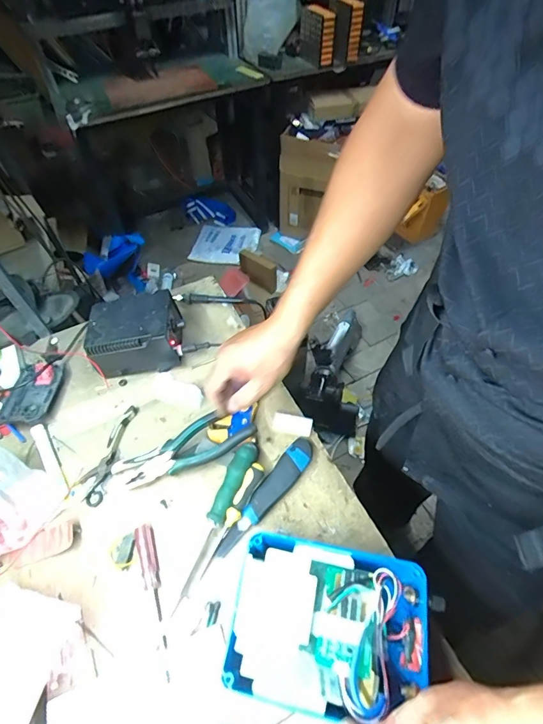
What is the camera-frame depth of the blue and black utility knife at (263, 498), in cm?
54.6
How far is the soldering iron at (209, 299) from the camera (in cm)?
77.9
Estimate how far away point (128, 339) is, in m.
0.64
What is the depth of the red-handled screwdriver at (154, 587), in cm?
48.0
